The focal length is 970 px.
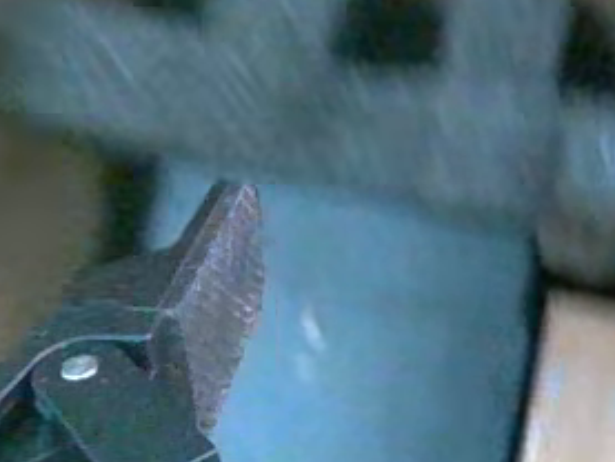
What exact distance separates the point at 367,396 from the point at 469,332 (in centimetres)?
5.0

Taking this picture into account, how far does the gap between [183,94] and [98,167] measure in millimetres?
127

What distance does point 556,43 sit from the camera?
0.312m

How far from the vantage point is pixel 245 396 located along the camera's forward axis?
1.383 feet

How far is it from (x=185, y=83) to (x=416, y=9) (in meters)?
0.088

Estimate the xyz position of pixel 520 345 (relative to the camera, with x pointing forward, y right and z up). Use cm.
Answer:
(39.6, 8.8, -4.7)

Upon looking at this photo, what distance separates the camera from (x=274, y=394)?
0.419 meters

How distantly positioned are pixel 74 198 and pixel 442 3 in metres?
0.181

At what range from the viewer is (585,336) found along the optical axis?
36.9 cm

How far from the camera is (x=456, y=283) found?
399 millimetres

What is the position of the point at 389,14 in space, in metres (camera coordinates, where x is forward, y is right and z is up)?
(0.350, 0.030, 0.079)

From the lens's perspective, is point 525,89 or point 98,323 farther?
point 525,89

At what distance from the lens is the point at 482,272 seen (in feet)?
1.299

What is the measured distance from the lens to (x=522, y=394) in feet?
1.292

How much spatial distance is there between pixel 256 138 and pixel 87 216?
140 millimetres

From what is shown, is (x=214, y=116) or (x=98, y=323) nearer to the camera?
(x=98, y=323)

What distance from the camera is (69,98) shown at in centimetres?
33.6

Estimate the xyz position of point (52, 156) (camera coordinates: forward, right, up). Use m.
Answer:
(0.408, -0.098, 0.030)

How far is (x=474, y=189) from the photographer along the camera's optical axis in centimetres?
32.0

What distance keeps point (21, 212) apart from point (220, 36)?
0.392 feet
